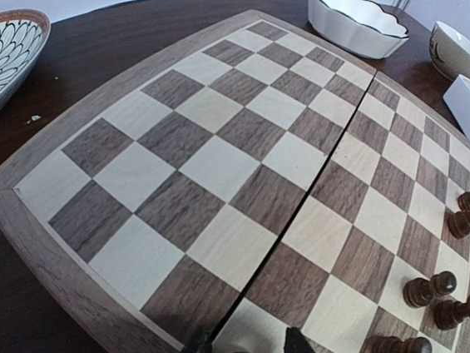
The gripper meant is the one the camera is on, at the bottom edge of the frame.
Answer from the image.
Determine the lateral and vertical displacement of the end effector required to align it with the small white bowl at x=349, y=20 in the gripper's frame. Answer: right 0.108 m and up 0.155 m
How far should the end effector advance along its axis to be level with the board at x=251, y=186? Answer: about 0.063 m
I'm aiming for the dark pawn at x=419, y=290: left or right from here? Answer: right
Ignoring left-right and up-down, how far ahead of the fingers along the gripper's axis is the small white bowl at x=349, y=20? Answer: about 0.239 m
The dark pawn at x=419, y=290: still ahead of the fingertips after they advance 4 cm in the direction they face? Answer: no
